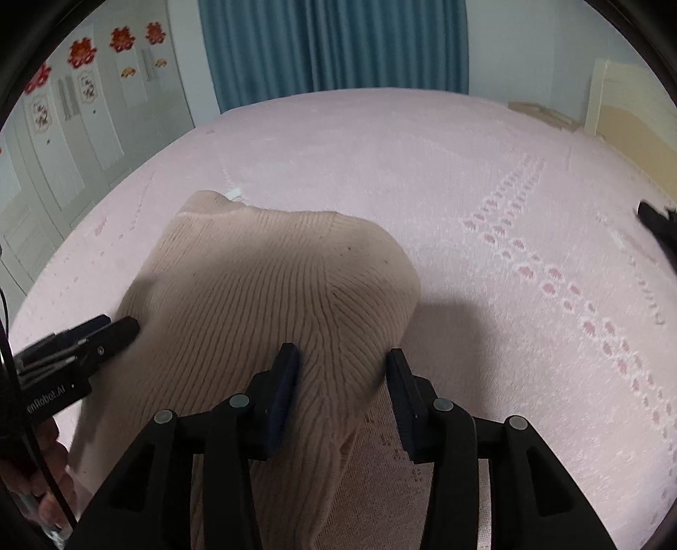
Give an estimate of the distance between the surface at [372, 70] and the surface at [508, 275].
Roughly 1.882 m in a straight line.
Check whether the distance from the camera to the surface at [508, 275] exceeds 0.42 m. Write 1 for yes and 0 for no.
0
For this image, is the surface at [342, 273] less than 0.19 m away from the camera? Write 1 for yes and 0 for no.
1
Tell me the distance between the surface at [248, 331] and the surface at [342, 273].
It comes to 0.057 m.
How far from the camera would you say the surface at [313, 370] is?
Estimated at 0.105 m.
